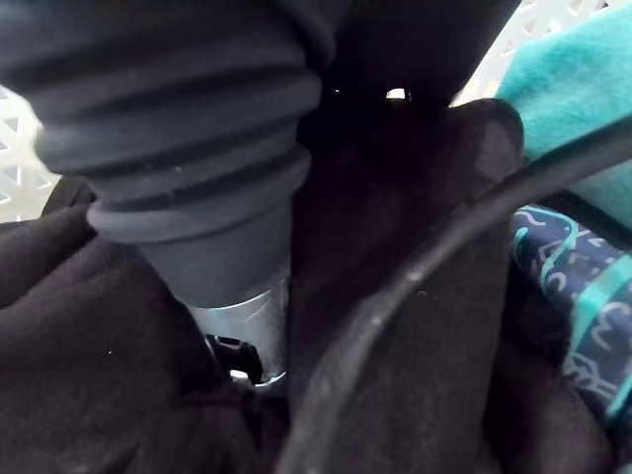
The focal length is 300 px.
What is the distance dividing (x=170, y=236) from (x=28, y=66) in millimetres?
28

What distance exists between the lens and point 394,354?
0.07 metres

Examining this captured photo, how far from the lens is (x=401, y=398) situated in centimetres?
6.3

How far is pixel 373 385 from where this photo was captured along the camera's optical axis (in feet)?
0.21

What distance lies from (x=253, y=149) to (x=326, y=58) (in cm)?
2.2

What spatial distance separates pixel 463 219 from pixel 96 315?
87 millimetres

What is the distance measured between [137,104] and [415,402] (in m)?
0.07

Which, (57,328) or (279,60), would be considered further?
(57,328)

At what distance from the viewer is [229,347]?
70mm

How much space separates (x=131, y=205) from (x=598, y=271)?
0.342 ft

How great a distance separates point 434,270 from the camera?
0.07 metres

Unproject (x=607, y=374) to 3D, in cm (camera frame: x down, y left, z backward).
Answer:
(2.9, -6.9, -6.8)

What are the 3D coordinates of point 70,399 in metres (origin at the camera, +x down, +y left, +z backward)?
(0.033, 0.053, -0.066)

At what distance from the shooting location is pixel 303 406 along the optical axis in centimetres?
6.3

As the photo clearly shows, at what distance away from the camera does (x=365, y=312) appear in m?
0.07

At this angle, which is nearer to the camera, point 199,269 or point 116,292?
point 199,269

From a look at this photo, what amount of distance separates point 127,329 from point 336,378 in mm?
52

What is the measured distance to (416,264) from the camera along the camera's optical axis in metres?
0.07

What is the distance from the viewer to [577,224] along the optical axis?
0.08 m

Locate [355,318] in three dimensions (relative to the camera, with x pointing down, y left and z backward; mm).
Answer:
(15, -10, -66)

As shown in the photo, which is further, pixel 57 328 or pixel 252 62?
pixel 57 328
